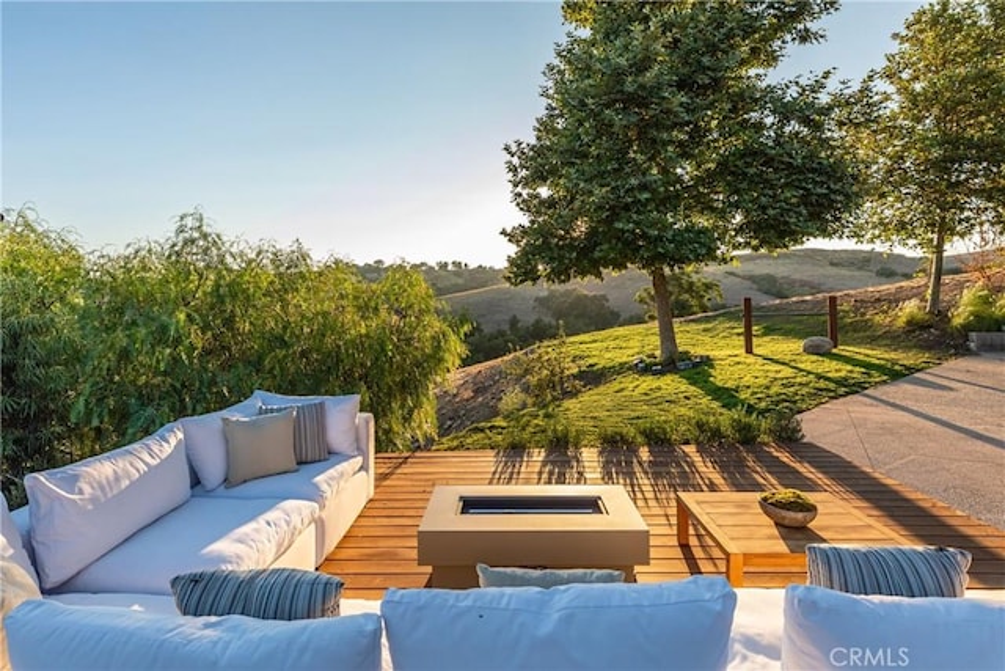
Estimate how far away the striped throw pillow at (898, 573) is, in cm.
127.5
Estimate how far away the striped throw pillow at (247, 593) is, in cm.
121.6
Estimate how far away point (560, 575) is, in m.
1.254
